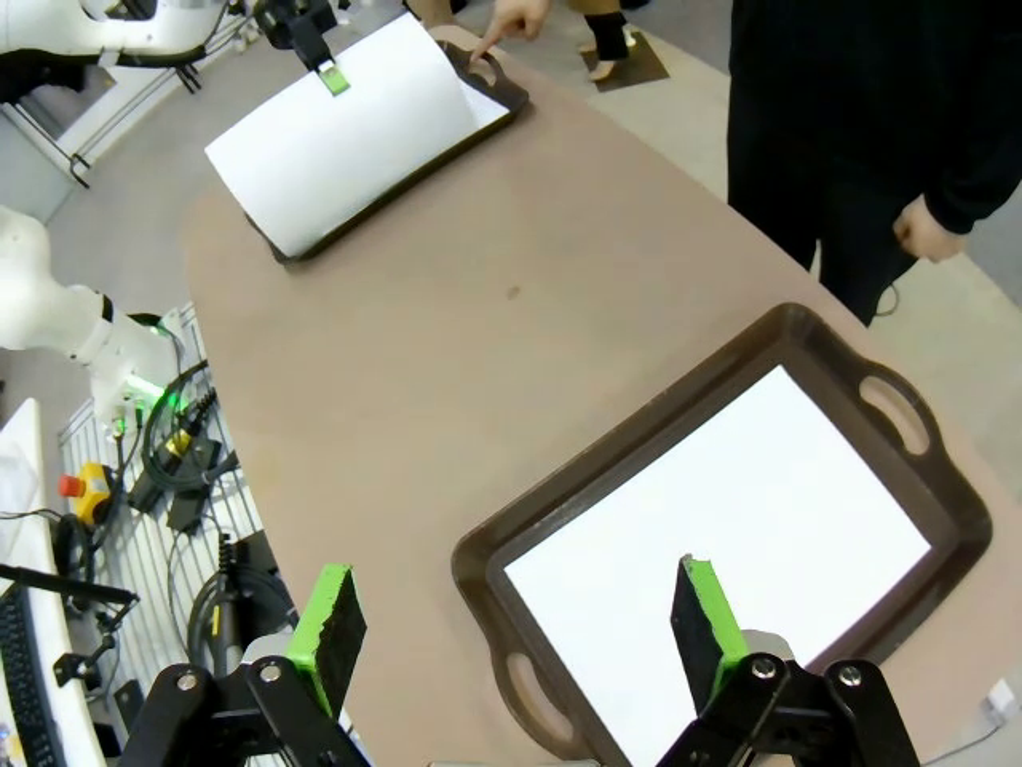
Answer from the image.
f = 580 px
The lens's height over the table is 19 inches.
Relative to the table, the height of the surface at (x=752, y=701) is 15 inches.
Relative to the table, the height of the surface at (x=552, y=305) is 0 inches.
